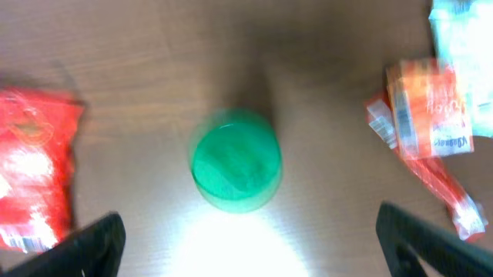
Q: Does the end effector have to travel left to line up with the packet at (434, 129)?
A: no
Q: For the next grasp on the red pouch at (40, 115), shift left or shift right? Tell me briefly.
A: From what I can see, left.
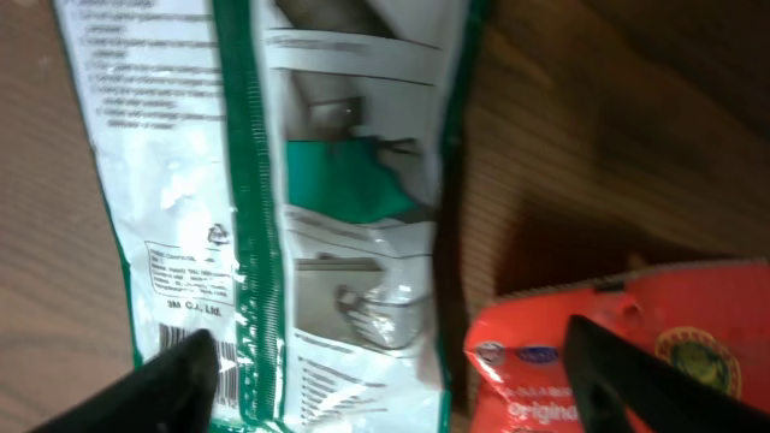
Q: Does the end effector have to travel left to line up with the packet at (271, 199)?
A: yes
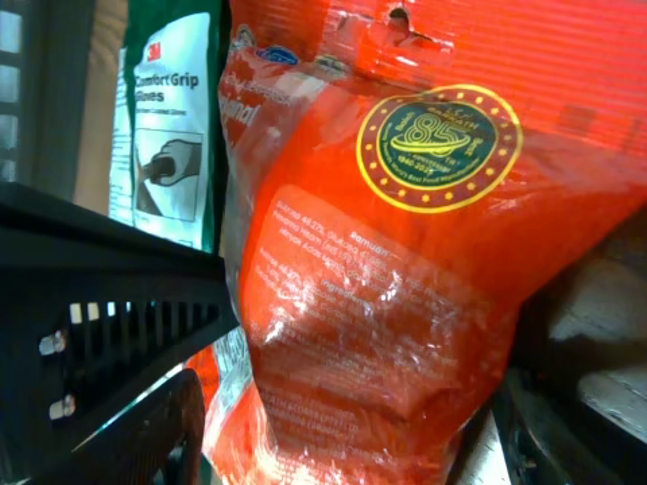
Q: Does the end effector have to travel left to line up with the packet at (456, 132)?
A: no
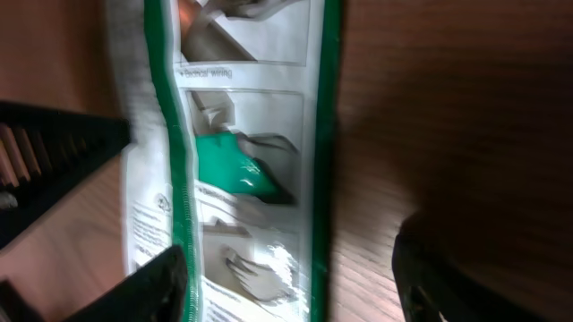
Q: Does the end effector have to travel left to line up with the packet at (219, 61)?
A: yes
